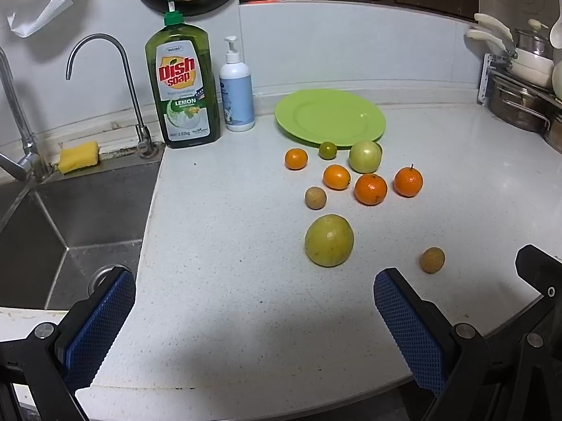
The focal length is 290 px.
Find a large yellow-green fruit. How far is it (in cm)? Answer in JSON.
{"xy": [329, 240], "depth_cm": 25.9}
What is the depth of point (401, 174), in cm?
35.1
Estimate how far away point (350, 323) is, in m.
0.22
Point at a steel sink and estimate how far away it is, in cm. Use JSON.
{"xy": [21, 235], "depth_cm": 45.1}
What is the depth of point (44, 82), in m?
0.51
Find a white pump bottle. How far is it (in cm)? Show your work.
Location: (237, 93)
Endpoints: (220, 86), (251, 81)
Size in the image = √((251 - 220)² + (86 - 81)²) = 31 px
Real size ≈ 5.8 cm
Distance from the camera = focal length × real size / size in the image = 290 × 5.8 / 31 = 54.3 cm
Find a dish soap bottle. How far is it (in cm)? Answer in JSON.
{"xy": [185, 88], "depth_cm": 46.2}
